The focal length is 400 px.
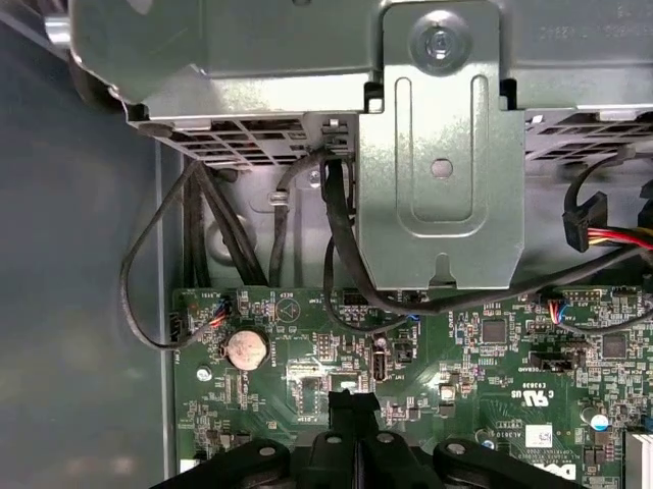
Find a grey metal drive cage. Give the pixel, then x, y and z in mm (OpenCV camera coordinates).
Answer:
[439, 153], at (33, -28, 117)

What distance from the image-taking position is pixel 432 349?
0.201 meters

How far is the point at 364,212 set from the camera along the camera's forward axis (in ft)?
0.392

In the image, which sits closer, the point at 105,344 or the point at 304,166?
the point at 105,344

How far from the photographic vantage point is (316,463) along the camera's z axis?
94 millimetres

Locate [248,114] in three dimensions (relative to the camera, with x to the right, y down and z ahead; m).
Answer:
(-0.024, -0.041, 0.123)

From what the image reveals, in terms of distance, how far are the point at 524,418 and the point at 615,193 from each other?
0.409 feet

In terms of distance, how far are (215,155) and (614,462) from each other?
243 millimetres

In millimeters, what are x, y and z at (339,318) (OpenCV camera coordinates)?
(6, 34, 202)

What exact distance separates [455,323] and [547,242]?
6.6cm

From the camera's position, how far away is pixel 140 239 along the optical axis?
172 mm

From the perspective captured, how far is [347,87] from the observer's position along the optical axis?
0.120 m

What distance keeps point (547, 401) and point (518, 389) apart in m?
0.015

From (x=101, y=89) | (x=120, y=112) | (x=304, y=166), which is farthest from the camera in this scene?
(x=304, y=166)

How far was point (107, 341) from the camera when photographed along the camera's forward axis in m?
0.156

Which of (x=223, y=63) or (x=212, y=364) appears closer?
(x=223, y=63)

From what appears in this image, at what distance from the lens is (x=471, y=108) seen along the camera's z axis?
0.383 feet

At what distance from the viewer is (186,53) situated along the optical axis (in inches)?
4.15
